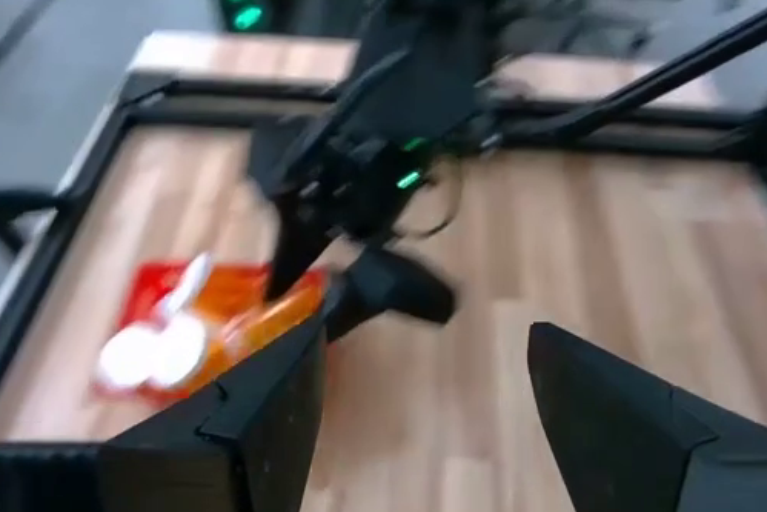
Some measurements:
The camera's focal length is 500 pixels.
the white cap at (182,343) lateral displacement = left 15 cm
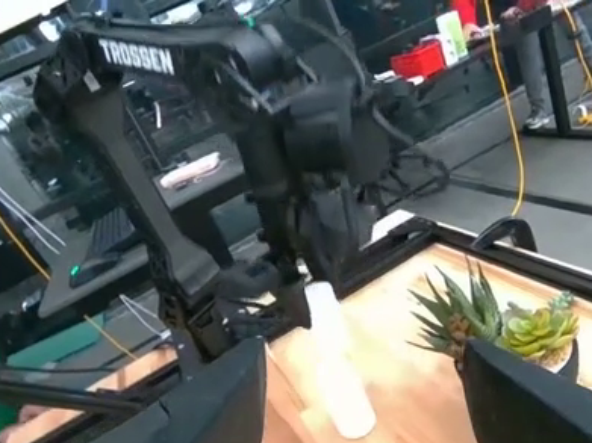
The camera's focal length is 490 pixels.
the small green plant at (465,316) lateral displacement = right 11 cm
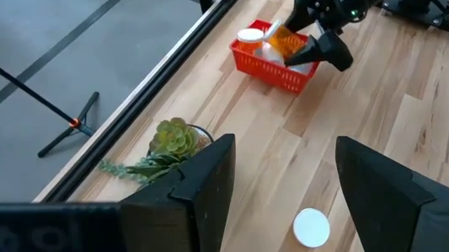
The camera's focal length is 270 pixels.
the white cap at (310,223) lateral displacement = right 5 cm
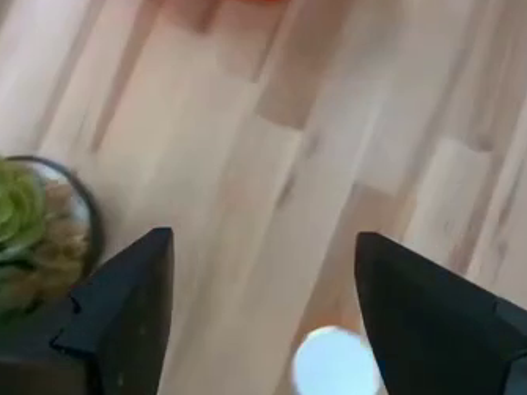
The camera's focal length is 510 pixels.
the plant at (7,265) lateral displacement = left 13 cm
